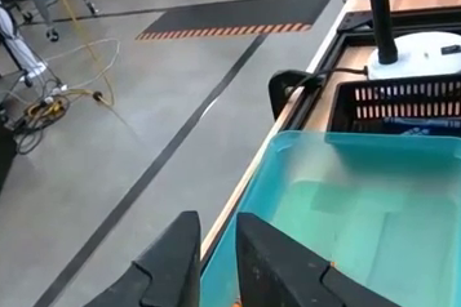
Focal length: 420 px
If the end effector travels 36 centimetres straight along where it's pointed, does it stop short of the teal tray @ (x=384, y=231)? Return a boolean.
false
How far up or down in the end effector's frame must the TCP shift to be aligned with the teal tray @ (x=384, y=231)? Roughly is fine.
Move the gripper 15 centimetres down.
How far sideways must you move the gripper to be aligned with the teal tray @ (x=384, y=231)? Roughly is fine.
I'd say 18 centimetres right.
